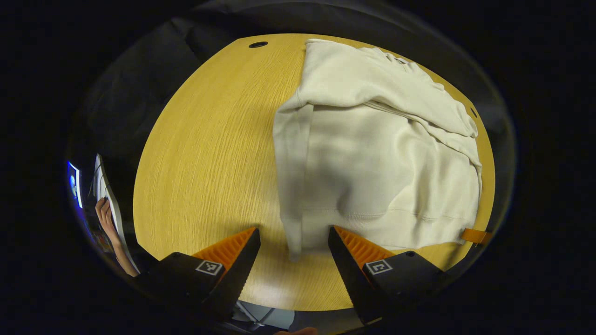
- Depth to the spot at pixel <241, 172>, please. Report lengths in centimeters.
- I'd say 15.9cm.
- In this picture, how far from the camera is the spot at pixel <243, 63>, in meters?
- About 0.182m.
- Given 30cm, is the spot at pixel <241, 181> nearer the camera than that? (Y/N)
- Y
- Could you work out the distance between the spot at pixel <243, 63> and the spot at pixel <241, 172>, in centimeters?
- Straight line: 21.7cm.
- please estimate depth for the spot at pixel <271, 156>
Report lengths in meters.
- It's 0.161m away.
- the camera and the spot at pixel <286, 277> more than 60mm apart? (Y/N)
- Y
